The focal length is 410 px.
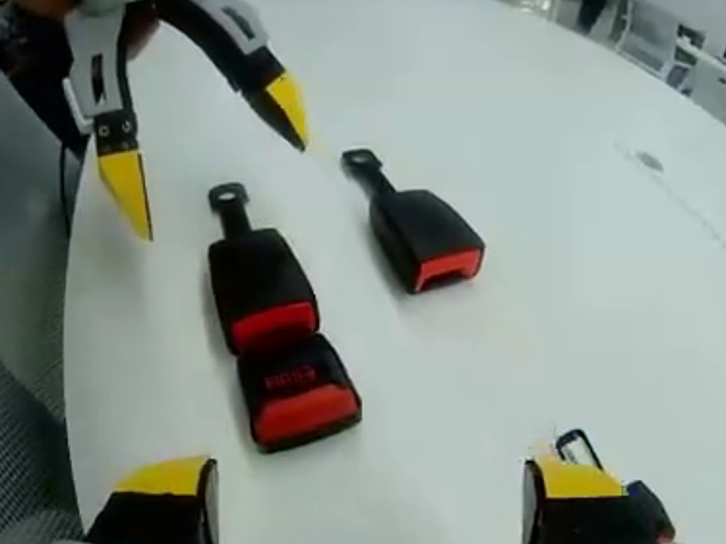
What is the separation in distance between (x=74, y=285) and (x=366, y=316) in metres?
0.204

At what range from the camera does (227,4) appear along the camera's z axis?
0.176 meters

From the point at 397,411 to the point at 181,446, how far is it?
0.110 m

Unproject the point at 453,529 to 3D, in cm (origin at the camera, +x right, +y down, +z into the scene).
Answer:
(4.2, 11.6, 15.7)

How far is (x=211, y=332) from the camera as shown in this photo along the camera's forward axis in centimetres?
22.3

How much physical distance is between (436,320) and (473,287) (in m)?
0.041

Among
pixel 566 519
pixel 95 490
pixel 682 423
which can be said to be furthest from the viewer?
pixel 682 423

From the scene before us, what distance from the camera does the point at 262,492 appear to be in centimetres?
16.3

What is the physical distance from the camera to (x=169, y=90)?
47.8 cm

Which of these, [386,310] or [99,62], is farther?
[386,310]

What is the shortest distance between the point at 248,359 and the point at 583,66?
0.827 m

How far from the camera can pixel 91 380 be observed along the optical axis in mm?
190

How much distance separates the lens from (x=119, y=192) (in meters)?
0.192

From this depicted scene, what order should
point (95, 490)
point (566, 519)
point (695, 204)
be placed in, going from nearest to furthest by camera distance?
point (566, 519) < point (95, 490) < point (695, 204)

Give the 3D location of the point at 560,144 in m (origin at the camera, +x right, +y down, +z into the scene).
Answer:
(0.233, -0.154, 0.432)

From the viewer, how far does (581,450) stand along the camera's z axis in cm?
18.1

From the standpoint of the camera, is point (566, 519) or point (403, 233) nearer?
point (566, 519)

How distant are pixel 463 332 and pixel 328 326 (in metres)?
0.080

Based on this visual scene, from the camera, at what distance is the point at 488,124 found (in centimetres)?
43.6

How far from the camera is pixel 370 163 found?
13.38 inches

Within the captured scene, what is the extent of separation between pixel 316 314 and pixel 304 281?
0.019 m

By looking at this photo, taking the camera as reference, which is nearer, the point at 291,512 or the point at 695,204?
the point at 291,512

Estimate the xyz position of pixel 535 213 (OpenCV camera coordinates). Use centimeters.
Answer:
(14.9, -5.2, 33.4)
